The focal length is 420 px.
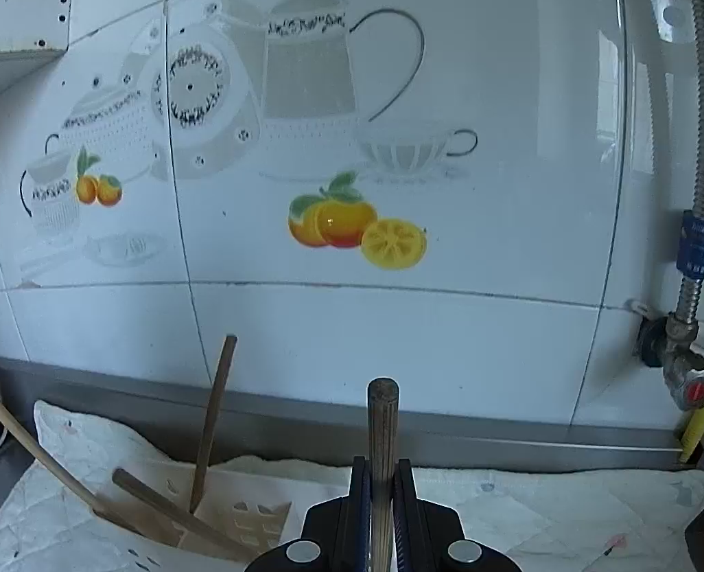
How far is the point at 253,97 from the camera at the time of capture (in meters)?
0.281

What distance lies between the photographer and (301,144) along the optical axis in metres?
0.287

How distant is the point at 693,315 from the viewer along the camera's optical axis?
0.714 ft

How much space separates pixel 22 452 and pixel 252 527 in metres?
0.481

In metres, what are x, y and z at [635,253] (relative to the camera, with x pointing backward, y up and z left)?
(-0.251, 0.032, -0.198)

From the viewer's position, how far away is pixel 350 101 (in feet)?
0.880

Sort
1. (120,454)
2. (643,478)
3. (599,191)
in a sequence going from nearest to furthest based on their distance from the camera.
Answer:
(599,191) → (643,478) → (120,454)

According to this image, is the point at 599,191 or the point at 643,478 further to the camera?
the point at 643,478

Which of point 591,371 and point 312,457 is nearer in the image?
point 591,371

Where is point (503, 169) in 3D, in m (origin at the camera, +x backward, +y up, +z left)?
(-0.260, 0.080, -0.097)

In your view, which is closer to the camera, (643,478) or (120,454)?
(643,478)

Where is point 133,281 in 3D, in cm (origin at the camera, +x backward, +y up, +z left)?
(-36.4, 1.1, 20.6)

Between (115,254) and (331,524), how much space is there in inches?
14.23

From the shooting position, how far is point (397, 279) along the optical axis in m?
0.305

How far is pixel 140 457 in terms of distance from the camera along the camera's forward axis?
396 mm

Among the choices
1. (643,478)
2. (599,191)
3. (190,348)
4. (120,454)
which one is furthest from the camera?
(120,454)

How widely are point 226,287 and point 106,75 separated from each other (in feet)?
0.753

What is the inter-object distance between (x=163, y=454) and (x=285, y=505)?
0.210 m

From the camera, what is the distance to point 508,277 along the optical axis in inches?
11.17

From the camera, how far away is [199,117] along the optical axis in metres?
0.295

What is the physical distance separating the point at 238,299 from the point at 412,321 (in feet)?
0.470

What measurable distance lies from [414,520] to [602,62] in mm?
286

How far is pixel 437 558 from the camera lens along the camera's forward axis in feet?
0.229
